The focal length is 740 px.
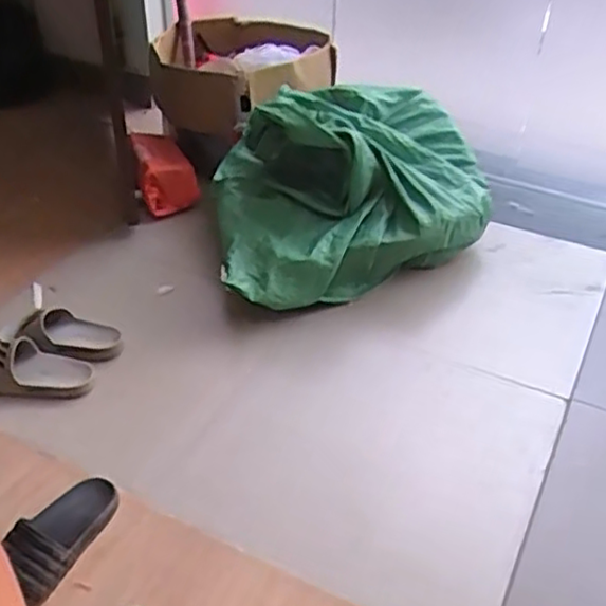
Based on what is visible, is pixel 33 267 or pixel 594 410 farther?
pixel 33 267

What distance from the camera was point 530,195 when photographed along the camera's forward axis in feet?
6.489

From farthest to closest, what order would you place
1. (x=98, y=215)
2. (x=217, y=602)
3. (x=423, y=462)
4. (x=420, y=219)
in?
(x=98, y=215), (x=420, y=219), (x=423, y=462), (x=217, y=602)

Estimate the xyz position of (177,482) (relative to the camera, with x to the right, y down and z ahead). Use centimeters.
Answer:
(-23.3, 33.3, 136.9)

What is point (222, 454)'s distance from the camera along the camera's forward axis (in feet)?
4.621

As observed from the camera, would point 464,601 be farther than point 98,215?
No

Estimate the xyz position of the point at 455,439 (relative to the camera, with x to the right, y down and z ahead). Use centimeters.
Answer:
(28.1, 25.2, 135.9)

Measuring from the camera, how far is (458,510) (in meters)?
1.270

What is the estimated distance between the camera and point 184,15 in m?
2.277

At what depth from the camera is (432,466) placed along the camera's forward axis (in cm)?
132.9

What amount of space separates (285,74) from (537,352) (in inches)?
39.15

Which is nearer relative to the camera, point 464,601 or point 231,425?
point 464,601

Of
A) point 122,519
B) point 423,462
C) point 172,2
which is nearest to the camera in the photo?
point 122,519

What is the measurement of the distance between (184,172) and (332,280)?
615 millimetres

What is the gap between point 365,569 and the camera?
1.217 m

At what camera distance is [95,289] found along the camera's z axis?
1.724 metres

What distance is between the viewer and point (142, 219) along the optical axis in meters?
1.912

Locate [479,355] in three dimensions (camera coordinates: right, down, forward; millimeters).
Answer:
(361, 108, 1503)

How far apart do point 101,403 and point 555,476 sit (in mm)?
868

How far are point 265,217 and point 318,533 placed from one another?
0.777m

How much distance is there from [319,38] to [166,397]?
3.844 feet

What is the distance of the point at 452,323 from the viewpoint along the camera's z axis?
157.8 cm

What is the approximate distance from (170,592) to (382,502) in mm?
404
